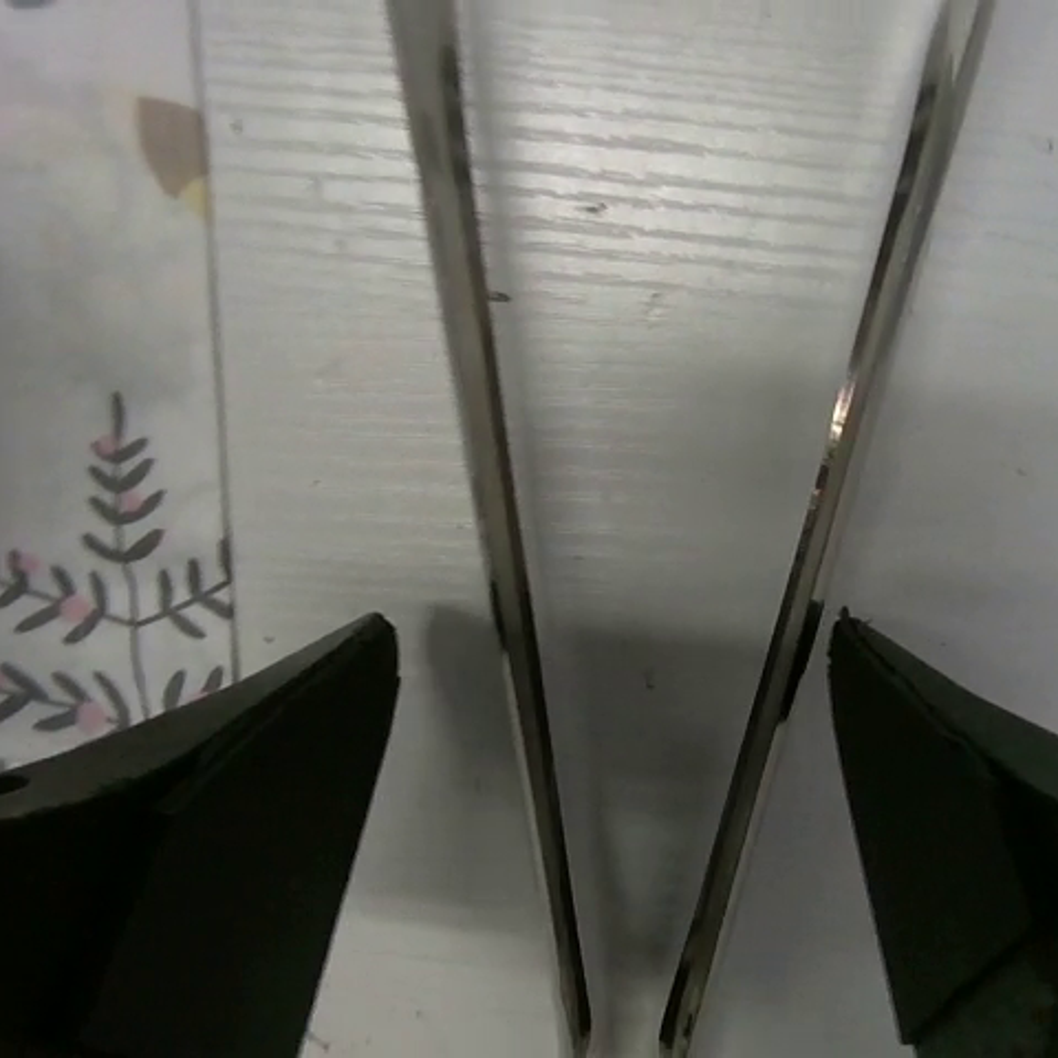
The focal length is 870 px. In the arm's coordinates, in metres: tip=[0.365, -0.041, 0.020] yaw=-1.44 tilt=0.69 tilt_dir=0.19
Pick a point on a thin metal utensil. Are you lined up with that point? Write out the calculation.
Thin metal utensil: pixel (953, 49)
Going straight down, the gripper lands at: (616, 624)
Error right in the picture ≈ 0.052 m
Error up in the picture ≈ 0.095 m
Picture right, in the arm's axes = (cos(yaw), sin(yaw)) = (cos(-1.44), sin(-1.44)) = (0.130, -0.991)
Picture up, in the arm's axes = (-sin(yaw), cos(yaw)) = (0.991, 0.130)
Move = error right × picture right + error up × picture up = 0.052 × (0.130, -0.991) + 0.095 × (0.991, 0.130) = (0.101, -0.039) m
New position = tip + move = (0.365, -0.041) + (0.101, -0.039) = (0.466, -0.080) m
Length of the move = √(0.101² + (-0.039)²) = 0.108 m
Lined up (within 0.02 m)? 0.108 ≥ 0.02, so no
